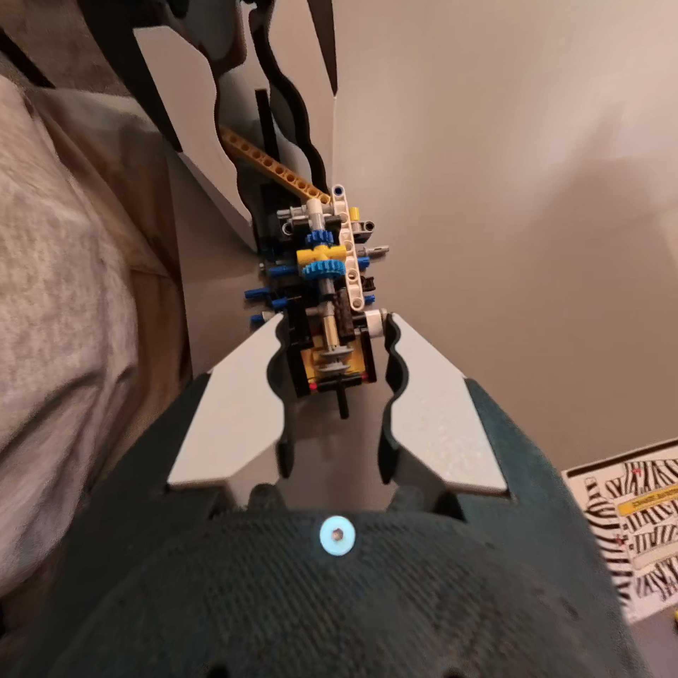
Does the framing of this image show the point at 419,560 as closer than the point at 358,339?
Yes

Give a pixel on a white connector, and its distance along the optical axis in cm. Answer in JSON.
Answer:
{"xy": [375, 321], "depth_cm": 15.4}

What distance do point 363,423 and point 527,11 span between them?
1.170ft

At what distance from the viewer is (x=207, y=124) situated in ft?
0.440

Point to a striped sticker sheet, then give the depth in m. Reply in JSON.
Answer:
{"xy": [631, 532], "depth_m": 0.198}

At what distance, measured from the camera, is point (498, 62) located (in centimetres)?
22.7

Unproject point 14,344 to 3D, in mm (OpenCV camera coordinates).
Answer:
(-132, 2, 116)

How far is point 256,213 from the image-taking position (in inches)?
7.54

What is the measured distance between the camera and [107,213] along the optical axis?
0.672 ft

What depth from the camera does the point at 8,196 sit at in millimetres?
117

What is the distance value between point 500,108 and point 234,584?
1.037 feet

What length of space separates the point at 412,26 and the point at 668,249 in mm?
267

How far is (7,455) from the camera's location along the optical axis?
0.130m

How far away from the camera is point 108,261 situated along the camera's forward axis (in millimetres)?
167

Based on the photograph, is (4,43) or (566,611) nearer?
(566,611)

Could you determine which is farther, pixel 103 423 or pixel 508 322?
pixel 508 322

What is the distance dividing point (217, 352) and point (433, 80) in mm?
259

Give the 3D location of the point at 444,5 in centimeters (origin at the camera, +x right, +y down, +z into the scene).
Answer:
(8.4, -26.5, 22.6)

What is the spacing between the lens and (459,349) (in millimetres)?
200
